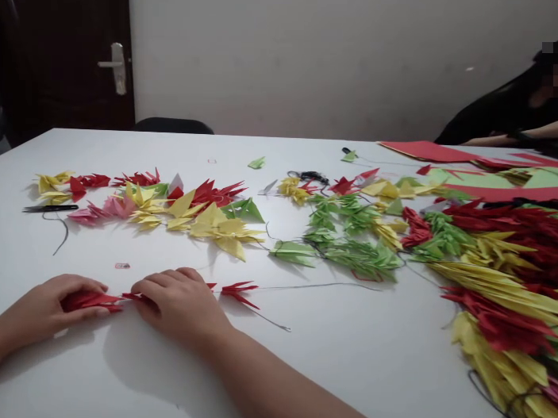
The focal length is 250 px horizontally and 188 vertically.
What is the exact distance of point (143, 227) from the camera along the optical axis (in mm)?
392

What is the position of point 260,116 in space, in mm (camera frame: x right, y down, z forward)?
(-123, -796, 1756)

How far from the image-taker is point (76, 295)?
0.23m

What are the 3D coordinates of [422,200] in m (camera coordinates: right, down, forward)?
(0.313, -0.023, 0.801)

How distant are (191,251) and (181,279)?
0.12 metres

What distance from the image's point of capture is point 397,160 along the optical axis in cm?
106.7

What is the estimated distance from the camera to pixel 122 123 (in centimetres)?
150.2

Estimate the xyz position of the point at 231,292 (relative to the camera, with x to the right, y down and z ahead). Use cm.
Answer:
(-5.8, 14.3, 32.6)

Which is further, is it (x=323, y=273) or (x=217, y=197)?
(x=217, y=197)

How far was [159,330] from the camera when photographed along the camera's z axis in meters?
0.23

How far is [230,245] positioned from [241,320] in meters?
0.15

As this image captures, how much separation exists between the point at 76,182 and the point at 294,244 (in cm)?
46.4

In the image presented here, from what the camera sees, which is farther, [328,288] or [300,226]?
[300,226]

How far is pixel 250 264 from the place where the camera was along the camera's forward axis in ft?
1.31

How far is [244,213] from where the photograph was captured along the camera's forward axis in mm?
506

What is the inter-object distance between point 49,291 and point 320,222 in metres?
0.47

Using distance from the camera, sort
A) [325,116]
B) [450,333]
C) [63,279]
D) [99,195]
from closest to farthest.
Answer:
[63,279] < [450,333] < [99,195] < [325,116]

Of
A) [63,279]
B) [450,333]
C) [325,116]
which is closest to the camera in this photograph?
[63,279]

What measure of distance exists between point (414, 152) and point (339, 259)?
0.90m

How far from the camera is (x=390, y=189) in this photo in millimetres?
775

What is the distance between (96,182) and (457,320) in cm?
65.9

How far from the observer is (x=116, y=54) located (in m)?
1.23

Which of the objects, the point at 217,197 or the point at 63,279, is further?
the point at 217,197
